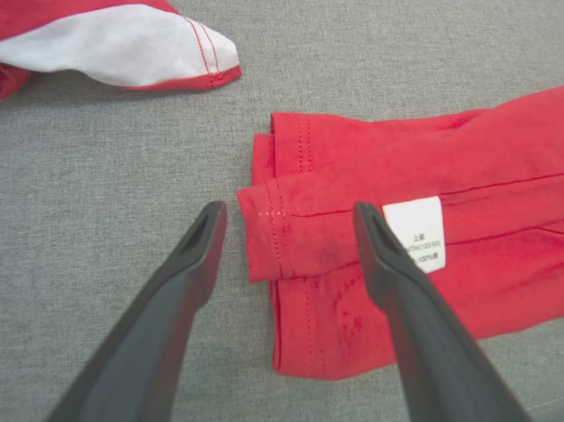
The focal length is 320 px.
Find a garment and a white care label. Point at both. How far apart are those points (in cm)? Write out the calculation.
Garment: at (549, 167), depth: about 15.0 cm
White care label: at (412, 216), depth: about 13.5 cm
Offset across the image: about 7.7 cm
Depth offset = 15.0 - 13.5 = 1.5 cm
Straight-line distance = sqrt(offset across the image^2 + depth offset^2) = sqrt(7.7^2 + 1.5^2) = 7.8 cm
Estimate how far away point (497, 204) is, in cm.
14.7
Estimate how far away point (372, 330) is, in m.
0.130
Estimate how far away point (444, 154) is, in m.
0.141
